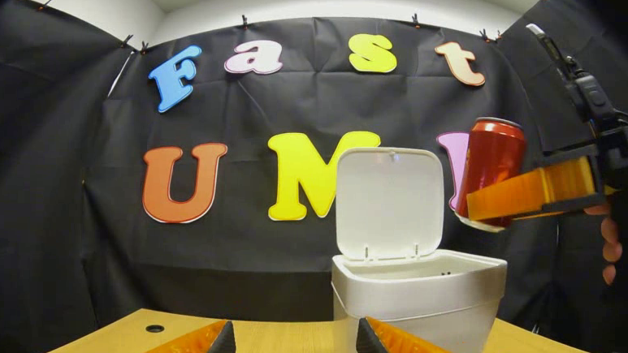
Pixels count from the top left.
**Question:** Is the surface at (333, 104) or the bin at (417, 307) the nearer one?
**Answer:** bin at (417, 307)

**Question:** Is the surface at (193, 150) or the surface at (389, 322) the nearer one?
**Answer:** surface at (389, 322)

**Question:** Is the surface at (426, 298) or the surface at (408, 274) the nearer one?
**Answer:** surface at (426, 298)

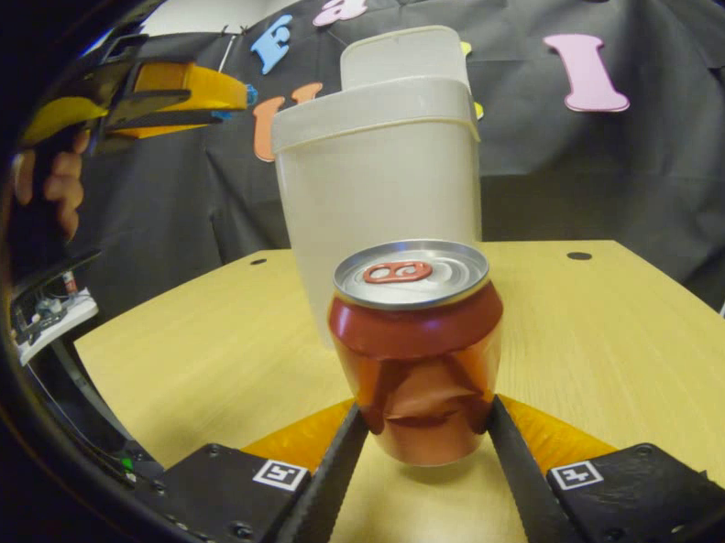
**Question:** Is the bin at (381, 191) or the dented pop can at (416, 351) the nearer one?
**Answer:** dented pop can

**Question:** Is the surface at (291, 372) or the surface at (471, 160) the nearer one?
**Answer:** surface at (471, 160)

**Question:** Is the surface at (364, 262) or the surface at (346, 70) the nearer one?
**Answer:** surface at (364, 262)

